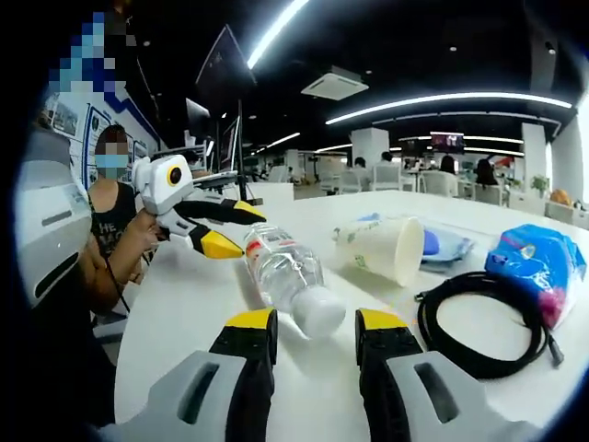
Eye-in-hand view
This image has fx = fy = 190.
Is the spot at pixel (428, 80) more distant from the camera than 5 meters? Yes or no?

No

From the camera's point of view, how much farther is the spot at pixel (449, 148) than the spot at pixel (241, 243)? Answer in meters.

2.16 meters

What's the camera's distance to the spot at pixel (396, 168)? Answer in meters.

2.79 meters

